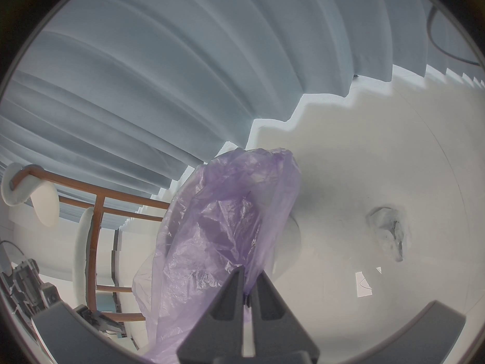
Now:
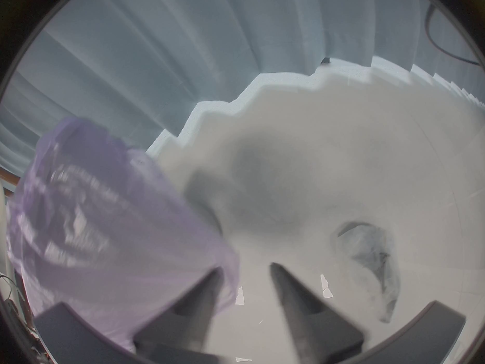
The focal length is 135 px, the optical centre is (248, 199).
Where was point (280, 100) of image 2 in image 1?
[324, 119]
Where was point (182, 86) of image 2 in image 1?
[242, 107]
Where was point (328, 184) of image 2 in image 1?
[362, 182]
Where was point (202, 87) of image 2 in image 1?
[260, 108]
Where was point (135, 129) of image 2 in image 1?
[204, 142]
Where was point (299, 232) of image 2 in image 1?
[346, 214]
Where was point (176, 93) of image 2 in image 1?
[239, 114]
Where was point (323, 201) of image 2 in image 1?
[360, 193]
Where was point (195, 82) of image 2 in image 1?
[255, 104]
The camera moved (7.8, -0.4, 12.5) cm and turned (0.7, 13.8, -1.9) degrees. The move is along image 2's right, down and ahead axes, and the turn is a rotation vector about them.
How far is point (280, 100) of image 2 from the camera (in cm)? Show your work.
Match in image 1: (324, 119)
Lens distortion: too large to triangulate
Estimated depth ≈ 26.5 cm
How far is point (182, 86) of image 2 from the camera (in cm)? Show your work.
Match in image 1: (242, 107)
Lens distortion: too large to triangulate
Estimated depth ≈ 29.0 cm
